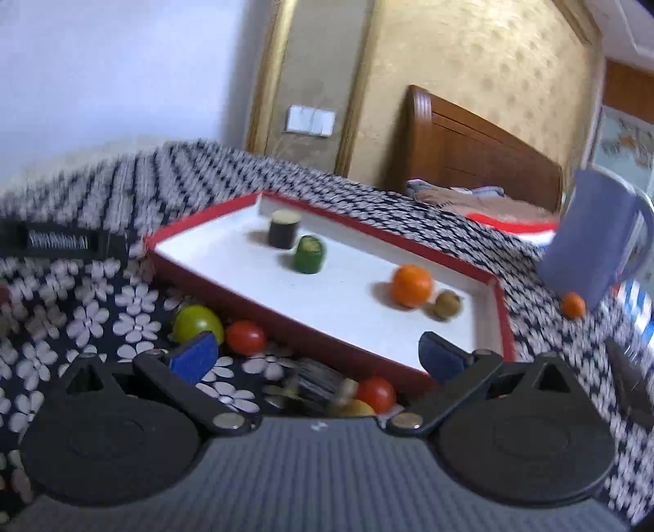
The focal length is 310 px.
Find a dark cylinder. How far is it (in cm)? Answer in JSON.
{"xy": [283, 228], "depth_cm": 32.1}
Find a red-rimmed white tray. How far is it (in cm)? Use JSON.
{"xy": [192, 223], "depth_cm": 29.4}
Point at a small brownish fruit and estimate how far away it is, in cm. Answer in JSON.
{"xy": [446, 304], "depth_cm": 26.9}
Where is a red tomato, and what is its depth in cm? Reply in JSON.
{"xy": [245, 336], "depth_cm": 19.8}
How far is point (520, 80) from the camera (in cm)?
131.9
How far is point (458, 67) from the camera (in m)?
1.156
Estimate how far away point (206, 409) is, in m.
0.059
